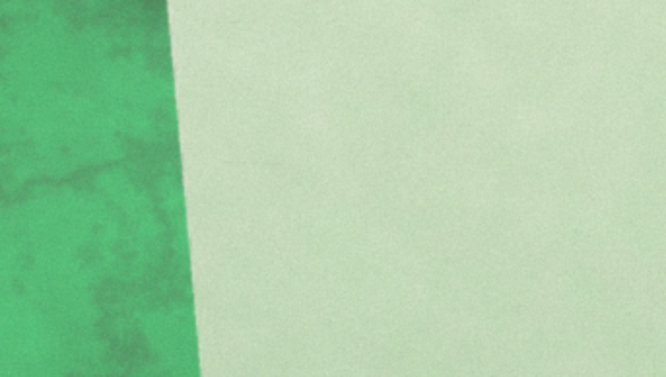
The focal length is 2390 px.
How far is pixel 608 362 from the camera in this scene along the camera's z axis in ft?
3.189

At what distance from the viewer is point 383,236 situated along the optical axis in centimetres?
97.5

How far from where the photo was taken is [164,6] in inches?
55.58

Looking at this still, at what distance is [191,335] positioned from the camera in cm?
130.2

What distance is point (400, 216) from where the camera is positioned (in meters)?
0.955
